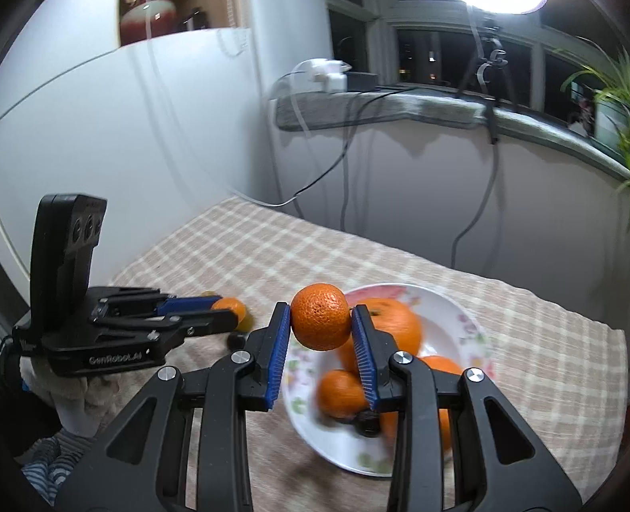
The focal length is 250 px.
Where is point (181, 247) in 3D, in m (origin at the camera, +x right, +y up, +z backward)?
(-0.239, 0.015, -0.394)

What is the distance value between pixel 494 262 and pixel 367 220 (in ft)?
0.941

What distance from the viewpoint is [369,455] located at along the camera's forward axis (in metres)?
0.127

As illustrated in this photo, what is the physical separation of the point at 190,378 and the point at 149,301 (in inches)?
5.37

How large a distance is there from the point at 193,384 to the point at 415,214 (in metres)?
0.459

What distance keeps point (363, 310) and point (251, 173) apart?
532 millimetres

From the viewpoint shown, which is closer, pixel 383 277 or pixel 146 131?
pixel 383 277

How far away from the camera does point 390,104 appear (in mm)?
335

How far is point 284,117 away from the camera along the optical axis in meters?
0.477

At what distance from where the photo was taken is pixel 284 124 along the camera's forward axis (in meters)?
0.487

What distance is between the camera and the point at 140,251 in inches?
15.41

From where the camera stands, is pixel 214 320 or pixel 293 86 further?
pixel 293 86

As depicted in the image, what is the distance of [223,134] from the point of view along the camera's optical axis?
0.459 metres

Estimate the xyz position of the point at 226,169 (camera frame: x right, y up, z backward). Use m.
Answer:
(-0.198, 0.191, -0.501)

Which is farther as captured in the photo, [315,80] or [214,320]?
[315,80]

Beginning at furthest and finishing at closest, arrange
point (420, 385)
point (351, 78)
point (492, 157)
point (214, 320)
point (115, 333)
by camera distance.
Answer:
point (351, 78)
point (492, 157)
point (214, 320)
point (115, 333)
point (420, 385)

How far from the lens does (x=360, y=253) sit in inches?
13.08

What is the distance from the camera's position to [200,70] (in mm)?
346

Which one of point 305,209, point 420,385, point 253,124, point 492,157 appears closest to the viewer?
point 420,385

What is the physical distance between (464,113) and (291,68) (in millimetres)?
458

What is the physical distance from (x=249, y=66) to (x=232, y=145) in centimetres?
19.6

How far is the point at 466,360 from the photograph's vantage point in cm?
17.2

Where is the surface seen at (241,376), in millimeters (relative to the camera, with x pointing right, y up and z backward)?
(-24, -40, -72)
